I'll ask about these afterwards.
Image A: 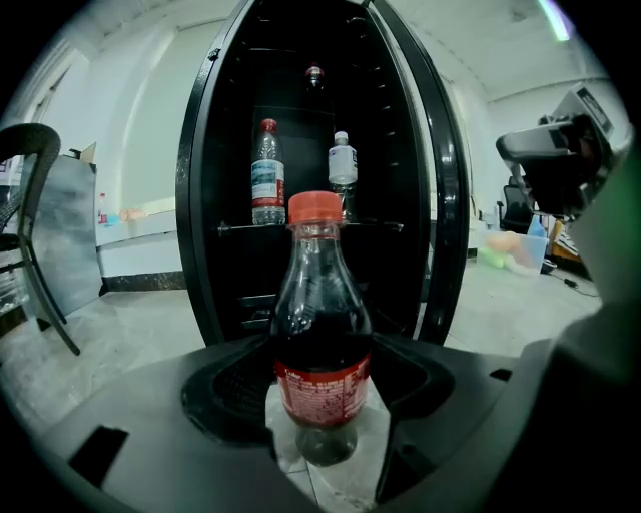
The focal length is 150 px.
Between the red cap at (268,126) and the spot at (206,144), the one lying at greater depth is the red cap at (268,126).
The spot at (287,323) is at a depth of 9.4 centimeters.
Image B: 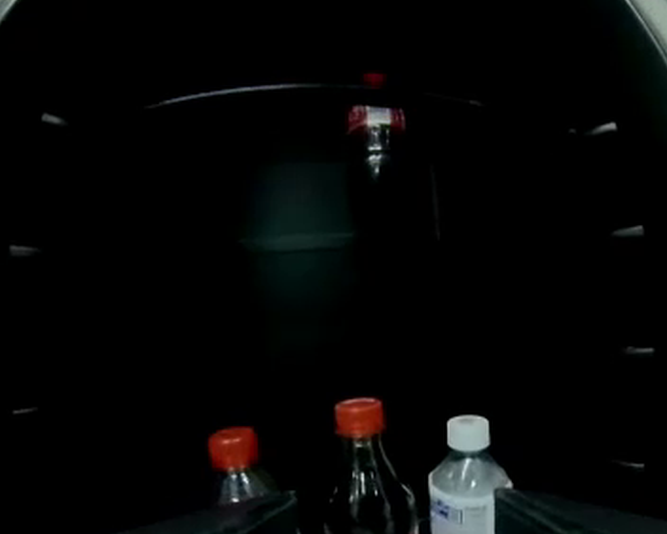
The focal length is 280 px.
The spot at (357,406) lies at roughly 15.1 centimeters from the camera.
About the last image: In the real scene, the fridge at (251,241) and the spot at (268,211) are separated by 4.4 centimeters, point to point.
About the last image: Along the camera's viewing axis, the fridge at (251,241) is 37.4 centimeters out.
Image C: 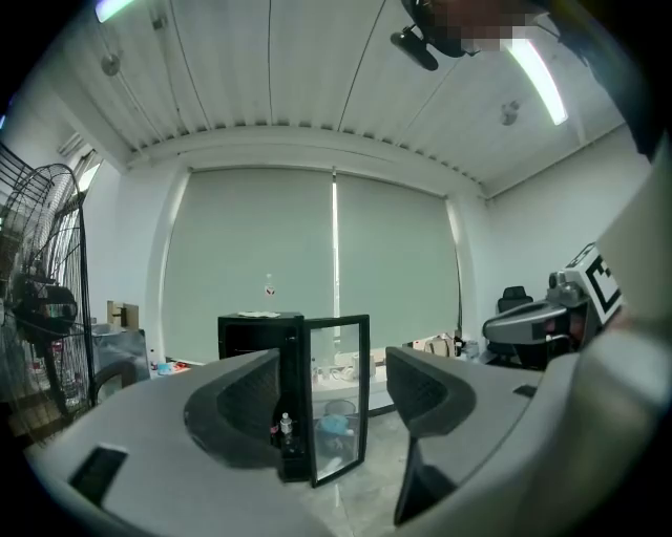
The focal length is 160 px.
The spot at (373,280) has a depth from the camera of 160.0 centimeters.
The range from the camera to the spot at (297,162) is 159.4 centimeters.
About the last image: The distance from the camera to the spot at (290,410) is 77.4 centimeters.
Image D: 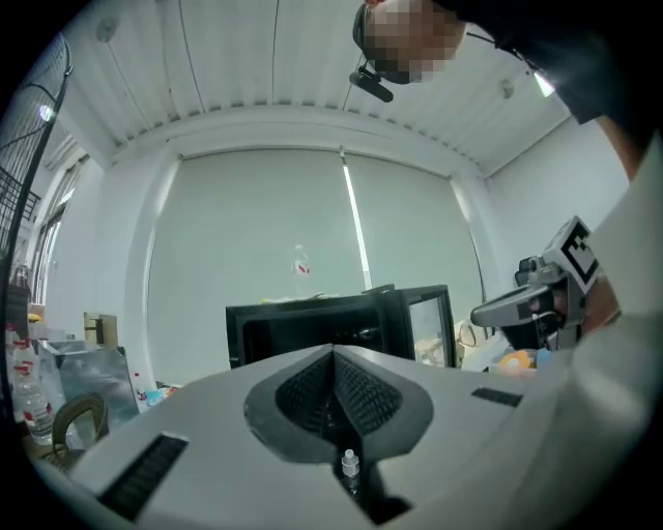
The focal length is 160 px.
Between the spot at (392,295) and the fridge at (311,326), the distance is 21.0 centimeters.
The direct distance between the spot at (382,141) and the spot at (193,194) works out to 207.3 centimeters.
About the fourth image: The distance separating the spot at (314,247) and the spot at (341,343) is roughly 86.7 centimeters.
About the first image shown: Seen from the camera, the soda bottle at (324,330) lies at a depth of 8.6 centimeters.
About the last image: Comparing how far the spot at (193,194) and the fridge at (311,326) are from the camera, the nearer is the fridge at (311,326).
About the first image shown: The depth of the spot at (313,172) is 46.4 centimeters.
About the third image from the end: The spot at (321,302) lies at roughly 36.2 centimeters from the camera.
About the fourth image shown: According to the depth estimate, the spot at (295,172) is 132.3 centimeters from the camera.
